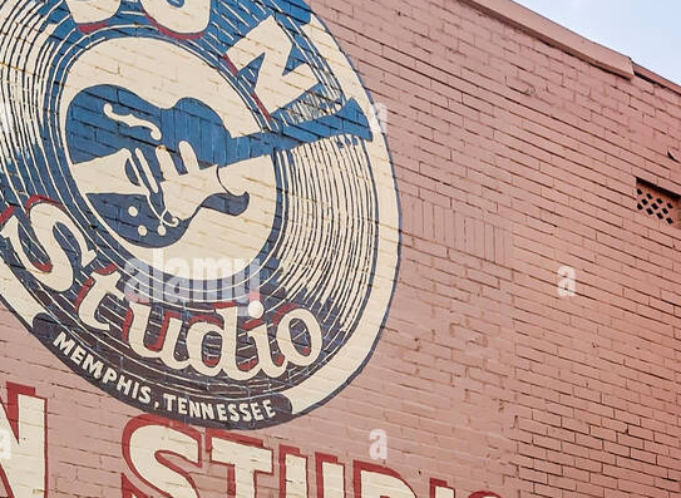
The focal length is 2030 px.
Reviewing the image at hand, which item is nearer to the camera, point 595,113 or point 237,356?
point 237,356

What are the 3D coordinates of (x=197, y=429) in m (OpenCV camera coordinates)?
(-0.84, 1.06, 11.92)

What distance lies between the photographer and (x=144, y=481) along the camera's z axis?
1154 cm

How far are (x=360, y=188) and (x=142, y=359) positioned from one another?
2.28 metres

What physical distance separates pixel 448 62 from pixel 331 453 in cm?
319

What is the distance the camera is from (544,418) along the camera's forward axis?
14.2 m

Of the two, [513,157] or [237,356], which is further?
[513,157]

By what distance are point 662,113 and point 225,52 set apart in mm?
4537

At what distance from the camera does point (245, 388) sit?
12239mm

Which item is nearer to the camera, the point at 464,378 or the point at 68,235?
the point at 68,235

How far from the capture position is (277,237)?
41.9 ft

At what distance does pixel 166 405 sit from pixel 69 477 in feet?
2.92

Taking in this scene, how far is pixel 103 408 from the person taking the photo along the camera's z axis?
11.5 meters

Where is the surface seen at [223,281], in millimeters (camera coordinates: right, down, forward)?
(-709, 198, 12368)

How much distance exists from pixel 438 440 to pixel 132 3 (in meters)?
3.48

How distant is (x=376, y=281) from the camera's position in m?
13.3

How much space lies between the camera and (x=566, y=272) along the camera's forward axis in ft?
48.2

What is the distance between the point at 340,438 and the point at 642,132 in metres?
4.38

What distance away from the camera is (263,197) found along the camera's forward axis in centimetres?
1278

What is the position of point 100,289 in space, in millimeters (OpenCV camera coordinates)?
(-1380, 230, 11674)

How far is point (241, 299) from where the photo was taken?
12.4 metres
